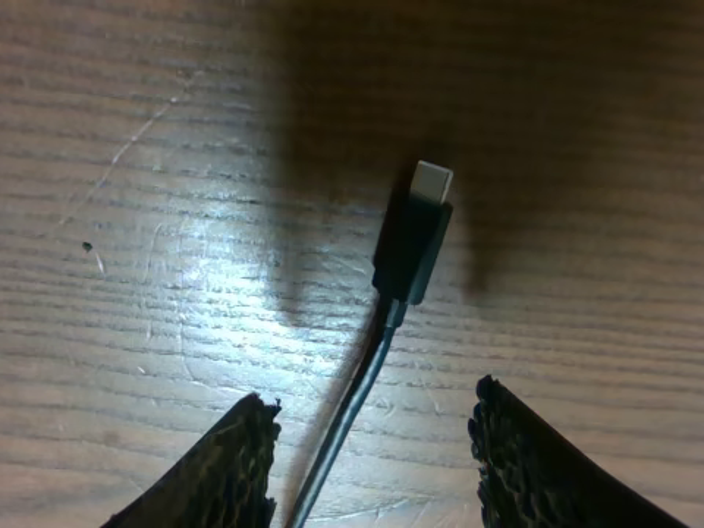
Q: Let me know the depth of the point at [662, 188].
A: 101 millimeters
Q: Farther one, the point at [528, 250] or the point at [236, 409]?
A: The point at [528, 250]
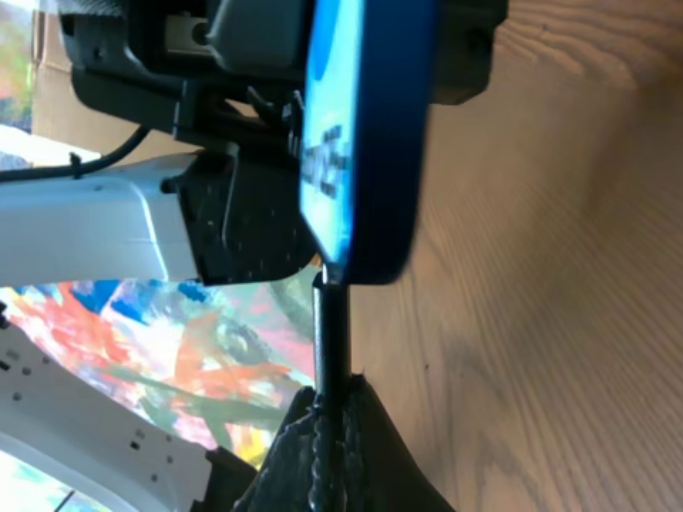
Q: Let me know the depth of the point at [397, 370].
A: 463 millimeters
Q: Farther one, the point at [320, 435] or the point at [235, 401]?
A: The point at [235, 401]
